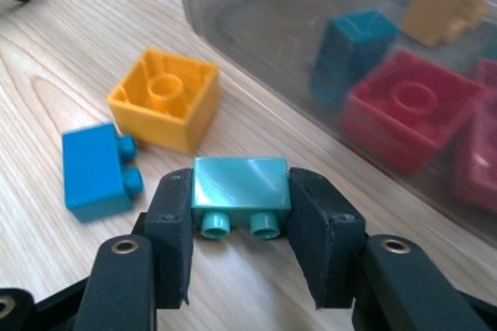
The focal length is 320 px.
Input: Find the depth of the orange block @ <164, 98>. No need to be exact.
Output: Roughly 0.12 metres.
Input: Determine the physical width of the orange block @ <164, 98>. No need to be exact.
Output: I'd estimate 0.04 metres.
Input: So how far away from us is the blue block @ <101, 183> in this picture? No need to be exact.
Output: Around 0.11 metres.
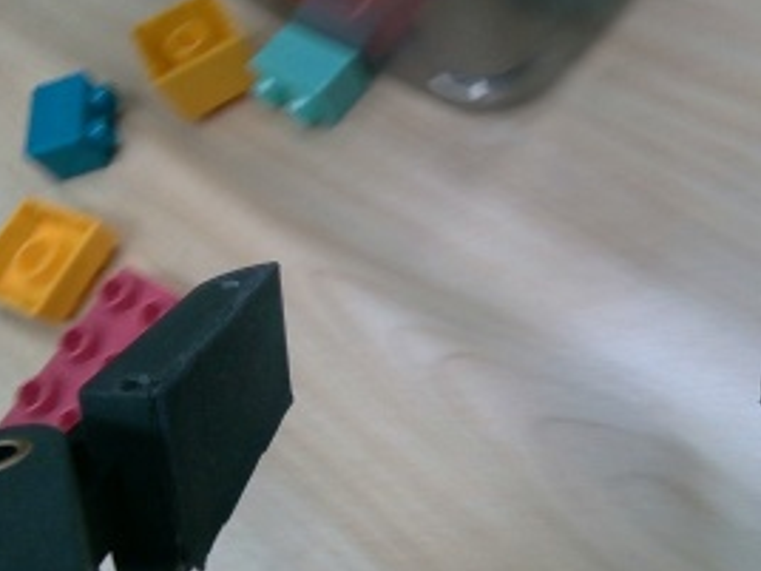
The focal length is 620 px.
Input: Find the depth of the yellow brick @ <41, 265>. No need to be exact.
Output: Roughly 0.19 metres.
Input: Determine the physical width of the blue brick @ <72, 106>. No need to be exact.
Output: I'd estimate 0.03 metres.
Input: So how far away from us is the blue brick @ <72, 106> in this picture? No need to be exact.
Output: Around 0.20 metres.
